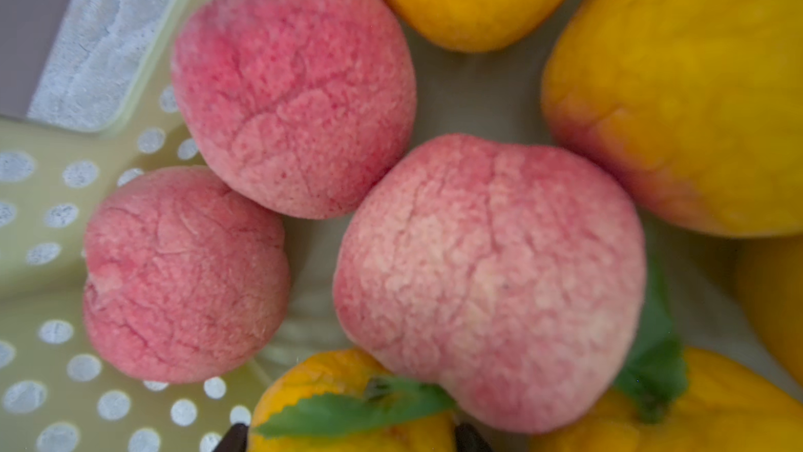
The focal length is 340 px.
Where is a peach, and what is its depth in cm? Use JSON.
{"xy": [491, 263], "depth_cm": 6.4}
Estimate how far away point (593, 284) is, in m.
0.063
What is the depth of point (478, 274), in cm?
6.5
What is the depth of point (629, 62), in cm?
6.3
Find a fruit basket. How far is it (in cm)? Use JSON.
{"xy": [82, 446], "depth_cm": 9.6}
